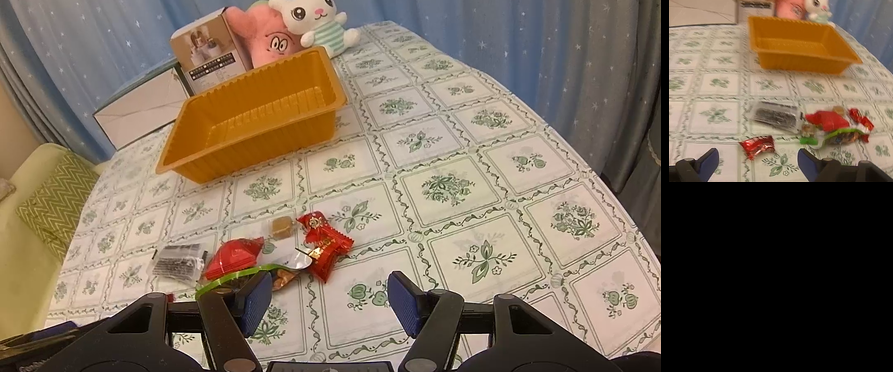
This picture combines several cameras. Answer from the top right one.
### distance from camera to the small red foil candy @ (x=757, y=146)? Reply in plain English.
I'd say 22.5 cm.

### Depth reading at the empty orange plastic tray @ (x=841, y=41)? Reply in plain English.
Close to 46.1 cm.

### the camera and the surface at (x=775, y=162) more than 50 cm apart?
no

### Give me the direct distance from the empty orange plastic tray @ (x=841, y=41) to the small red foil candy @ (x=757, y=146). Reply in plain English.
That's roughly 38.4 cm.

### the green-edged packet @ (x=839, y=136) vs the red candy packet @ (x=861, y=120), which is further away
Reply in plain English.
the red candy packet

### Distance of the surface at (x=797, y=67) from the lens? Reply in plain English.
The camera is 39.3 cm from the surface at (x=797, y=67).

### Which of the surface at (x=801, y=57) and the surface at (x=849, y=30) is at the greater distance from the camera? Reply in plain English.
The surface at (x=849, y=30) is further.

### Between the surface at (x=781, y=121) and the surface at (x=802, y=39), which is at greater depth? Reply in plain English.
The surface at (x=802, y=39), it's more distant.

